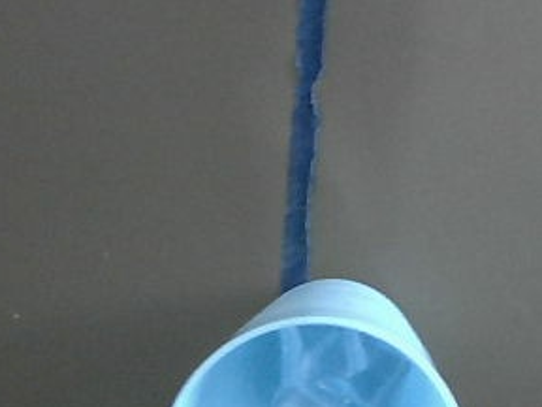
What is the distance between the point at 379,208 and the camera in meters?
0.29

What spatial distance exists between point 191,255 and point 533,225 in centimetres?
11.6

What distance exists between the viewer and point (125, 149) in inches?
11.80

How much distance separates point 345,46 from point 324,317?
0.338ft

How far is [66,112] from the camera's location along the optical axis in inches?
11.82

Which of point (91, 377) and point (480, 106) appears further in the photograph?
point (91, 377)

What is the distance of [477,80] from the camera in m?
0.28

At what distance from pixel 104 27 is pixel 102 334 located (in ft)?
0.34

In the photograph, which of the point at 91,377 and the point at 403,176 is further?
the point at 91,377

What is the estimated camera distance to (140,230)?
304 millimetres

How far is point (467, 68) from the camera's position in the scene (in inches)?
11.05

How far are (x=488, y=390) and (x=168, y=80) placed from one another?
0.494 feet

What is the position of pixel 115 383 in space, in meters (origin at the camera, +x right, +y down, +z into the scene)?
(-0.052, 0.061, 0.313)

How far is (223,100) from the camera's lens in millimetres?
293

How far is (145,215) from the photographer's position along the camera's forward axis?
302mm

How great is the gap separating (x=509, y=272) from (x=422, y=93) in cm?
6.7

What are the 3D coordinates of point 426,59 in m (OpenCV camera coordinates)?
(0.051, -0.047, 0.282)

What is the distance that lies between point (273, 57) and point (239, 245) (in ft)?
0.21

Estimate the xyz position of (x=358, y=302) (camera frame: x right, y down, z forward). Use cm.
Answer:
(2.5, 2.8, 25.5)

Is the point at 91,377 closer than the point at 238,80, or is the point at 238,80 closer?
the point at 238,80

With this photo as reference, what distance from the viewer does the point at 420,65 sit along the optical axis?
0.28m
